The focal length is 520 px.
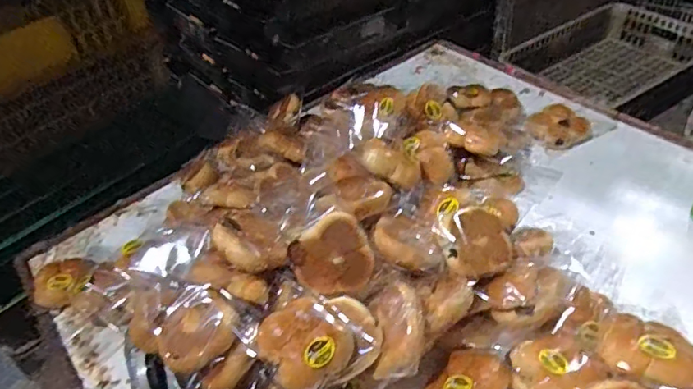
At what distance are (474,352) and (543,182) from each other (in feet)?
1.432

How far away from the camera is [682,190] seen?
3.234 ft

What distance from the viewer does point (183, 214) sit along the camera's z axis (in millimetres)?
947

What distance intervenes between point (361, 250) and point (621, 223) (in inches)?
20.89

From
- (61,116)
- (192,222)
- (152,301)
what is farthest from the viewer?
(61,116)

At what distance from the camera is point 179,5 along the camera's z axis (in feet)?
5.209

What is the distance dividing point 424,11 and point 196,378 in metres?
1.109

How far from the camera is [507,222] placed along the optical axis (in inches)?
31.57

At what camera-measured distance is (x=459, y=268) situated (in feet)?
2.375

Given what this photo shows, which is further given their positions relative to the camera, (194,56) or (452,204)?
(194,56)

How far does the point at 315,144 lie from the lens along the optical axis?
1037 mm

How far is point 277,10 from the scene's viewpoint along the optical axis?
47.02 inches

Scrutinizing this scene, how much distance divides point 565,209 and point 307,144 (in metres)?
0.518

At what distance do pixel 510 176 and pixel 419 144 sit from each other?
203mm

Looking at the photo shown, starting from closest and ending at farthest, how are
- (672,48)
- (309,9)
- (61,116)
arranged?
(61,116)
(309,9)
(672,48)

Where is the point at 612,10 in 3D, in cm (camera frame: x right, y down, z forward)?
(87.0, -60.2, 168.4)

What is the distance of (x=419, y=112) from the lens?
1053 mm

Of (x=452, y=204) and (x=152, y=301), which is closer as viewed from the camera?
(x=152, y=301)

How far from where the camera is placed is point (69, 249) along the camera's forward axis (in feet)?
3.447

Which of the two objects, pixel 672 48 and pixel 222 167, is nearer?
pixel 222 167

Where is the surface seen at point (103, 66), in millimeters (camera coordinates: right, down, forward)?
(-496, -262, 1052)

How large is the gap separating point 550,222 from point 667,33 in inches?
44.54

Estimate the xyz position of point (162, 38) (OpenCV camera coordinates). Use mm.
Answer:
(-637, -538, 1783)
